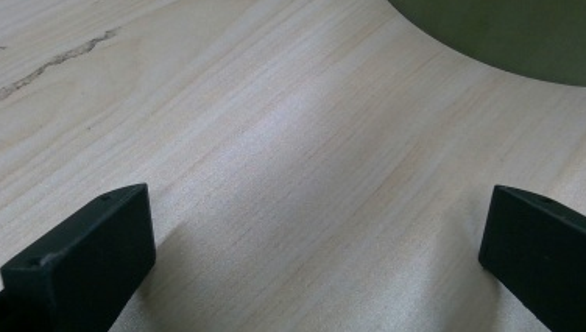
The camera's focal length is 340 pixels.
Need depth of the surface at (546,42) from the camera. It's 11.5 centimeters away.
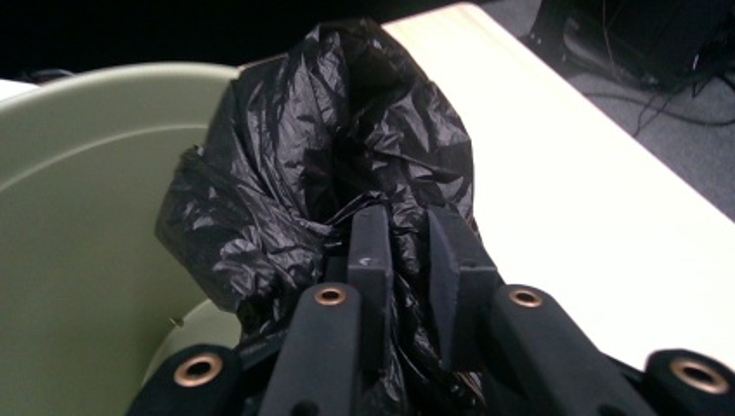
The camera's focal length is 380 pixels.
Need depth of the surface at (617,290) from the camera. It's 30.8 centimeters away.
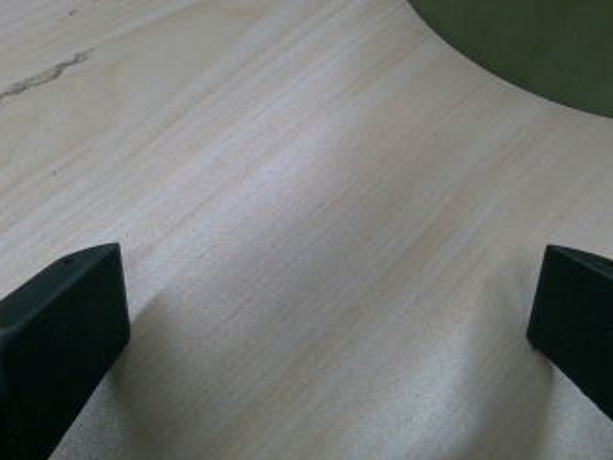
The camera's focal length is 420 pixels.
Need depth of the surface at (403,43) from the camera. It's 14.2 centimeters away.
